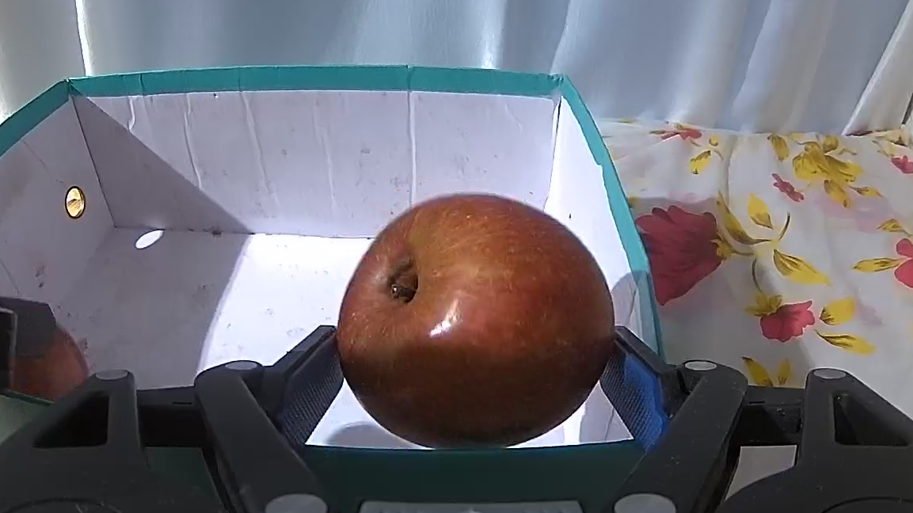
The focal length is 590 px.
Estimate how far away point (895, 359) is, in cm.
26.1
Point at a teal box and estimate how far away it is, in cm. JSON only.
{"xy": [232, 199], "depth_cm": 32.4}
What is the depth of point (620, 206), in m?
0.203
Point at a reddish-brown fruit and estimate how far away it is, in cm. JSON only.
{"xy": [473, 331], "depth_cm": 10.3}
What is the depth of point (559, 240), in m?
0.114
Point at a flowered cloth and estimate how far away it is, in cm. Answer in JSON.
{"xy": [795, 256], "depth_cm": 33.5}
